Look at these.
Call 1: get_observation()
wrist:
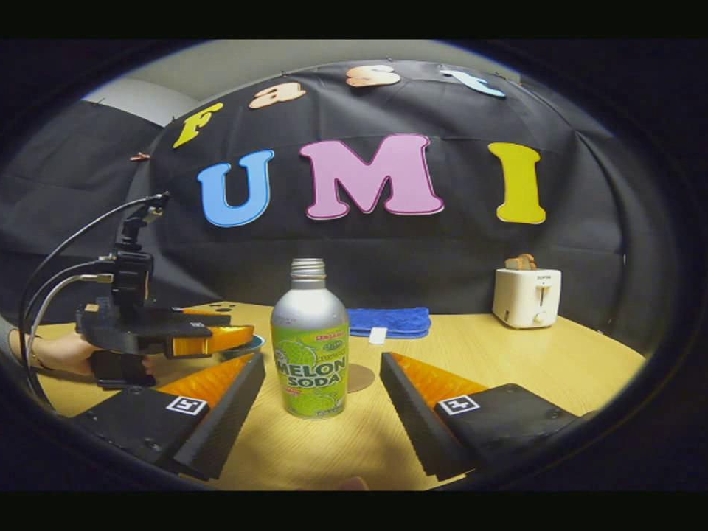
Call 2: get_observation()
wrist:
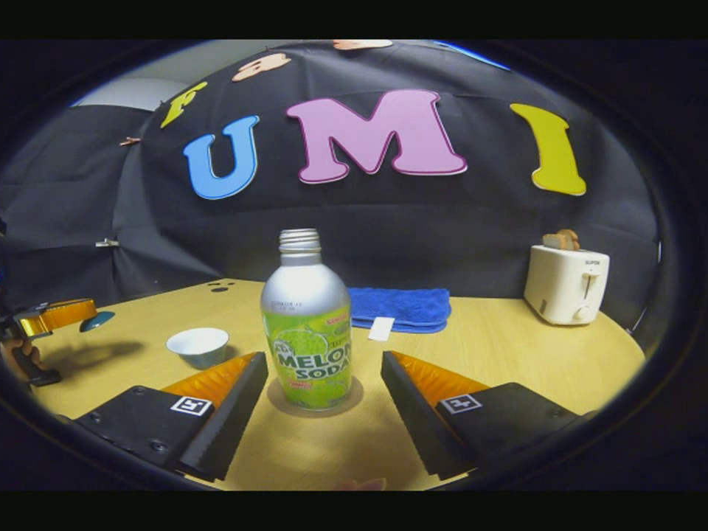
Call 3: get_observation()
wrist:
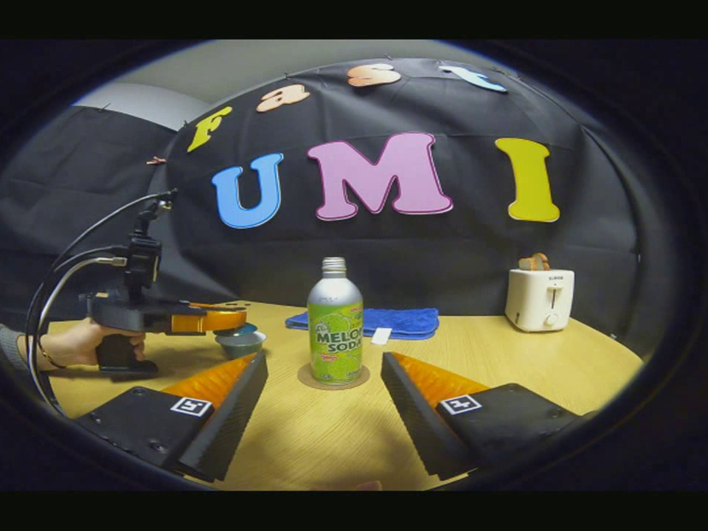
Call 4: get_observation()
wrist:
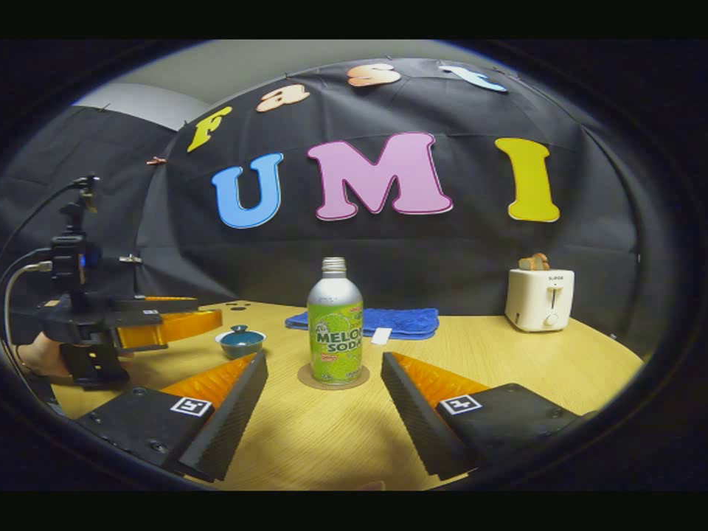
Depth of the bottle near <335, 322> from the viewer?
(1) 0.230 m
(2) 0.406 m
1
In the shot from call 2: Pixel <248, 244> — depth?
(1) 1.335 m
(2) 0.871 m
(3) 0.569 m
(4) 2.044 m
3
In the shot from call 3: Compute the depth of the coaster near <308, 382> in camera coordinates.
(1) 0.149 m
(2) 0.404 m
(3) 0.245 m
3
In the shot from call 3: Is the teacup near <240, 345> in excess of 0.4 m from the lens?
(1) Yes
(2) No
2
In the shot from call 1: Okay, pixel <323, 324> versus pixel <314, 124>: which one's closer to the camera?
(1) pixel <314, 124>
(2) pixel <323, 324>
2
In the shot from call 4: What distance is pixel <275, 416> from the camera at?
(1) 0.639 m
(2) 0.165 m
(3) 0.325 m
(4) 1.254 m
2
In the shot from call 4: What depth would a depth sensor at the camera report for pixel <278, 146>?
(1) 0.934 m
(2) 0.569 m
2
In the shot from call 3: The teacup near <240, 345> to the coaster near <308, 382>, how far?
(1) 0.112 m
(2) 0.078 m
1
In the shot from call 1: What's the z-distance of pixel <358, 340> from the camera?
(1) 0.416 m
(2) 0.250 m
1
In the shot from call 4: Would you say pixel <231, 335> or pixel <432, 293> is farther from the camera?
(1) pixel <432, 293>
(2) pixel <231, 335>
1
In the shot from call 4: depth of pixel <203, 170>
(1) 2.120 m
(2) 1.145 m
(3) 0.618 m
3
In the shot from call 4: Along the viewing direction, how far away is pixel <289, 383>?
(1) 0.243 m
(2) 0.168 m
1
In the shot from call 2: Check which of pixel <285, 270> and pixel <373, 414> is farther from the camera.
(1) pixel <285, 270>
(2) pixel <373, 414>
2
